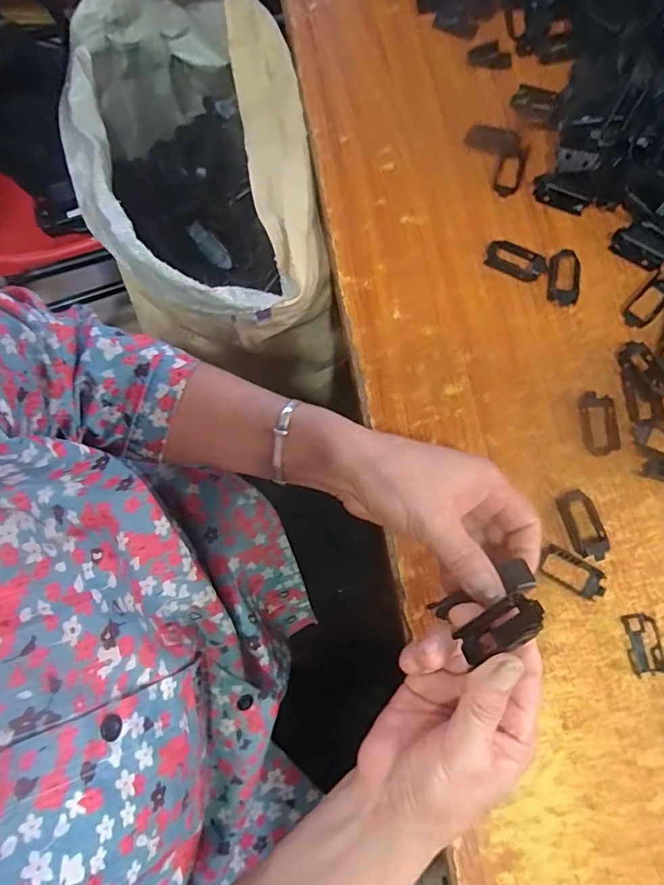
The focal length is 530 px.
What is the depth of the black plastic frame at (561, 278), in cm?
43.7
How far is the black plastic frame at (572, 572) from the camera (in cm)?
37.8
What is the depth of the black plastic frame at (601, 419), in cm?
40.6
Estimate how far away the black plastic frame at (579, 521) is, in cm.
38.4
